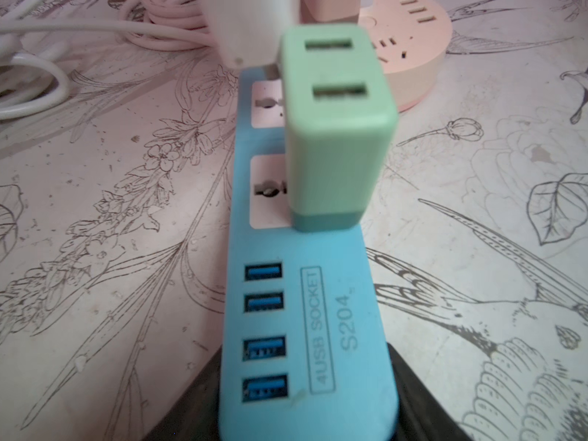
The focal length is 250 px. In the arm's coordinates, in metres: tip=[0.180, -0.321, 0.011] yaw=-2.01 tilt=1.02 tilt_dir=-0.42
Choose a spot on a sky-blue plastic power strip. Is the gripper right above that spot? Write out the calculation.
Sky-blue plastic power strip: pixel (308, 331)
Going straight down, the gripper lands at: (308, 355)
Offset right in the picture: about 0.002 m
Offset up in the picture: about 0.003 m
Picture right, in the arm's axes = (cos(yaw), sin(yaw)) = (cos(-2.01), sin(-2.01)) = (-0.425, -0.905)
Picture up, in the arm's axes = (-sin(yaw), cos(yaw)) = (0.905, -0.425)
Move = offset right * picture right + offset up * picture up = 0.002 * (-0.425, -0.905) + 0.003 * (0.905, -0.425) = (0.002, -0.003) m
Goal = tip + move = (0.180, -0.321) + (0.002, -0.003) = (0.182, -0.324) m
Distance to move = sqrt(0.002^2 + (-0.003)^2) = 0.004 m
Lined up (within 0.02 m)? 0.004 < 0.02, so yes
